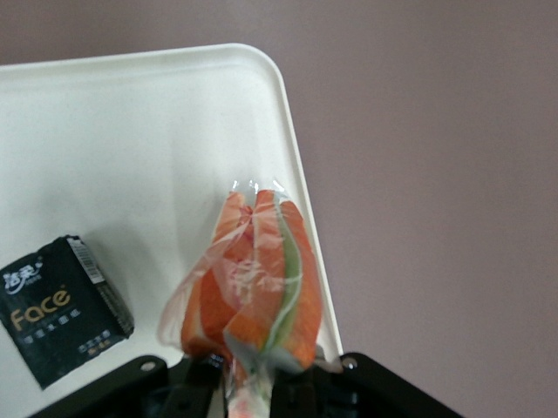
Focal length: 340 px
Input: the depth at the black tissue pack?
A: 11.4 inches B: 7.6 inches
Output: B: 7.6 inches
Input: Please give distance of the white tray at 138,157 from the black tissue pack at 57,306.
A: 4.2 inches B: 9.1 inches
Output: A: 4.2 inches
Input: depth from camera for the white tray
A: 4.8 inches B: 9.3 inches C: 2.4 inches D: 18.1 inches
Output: B: 9.3 inches
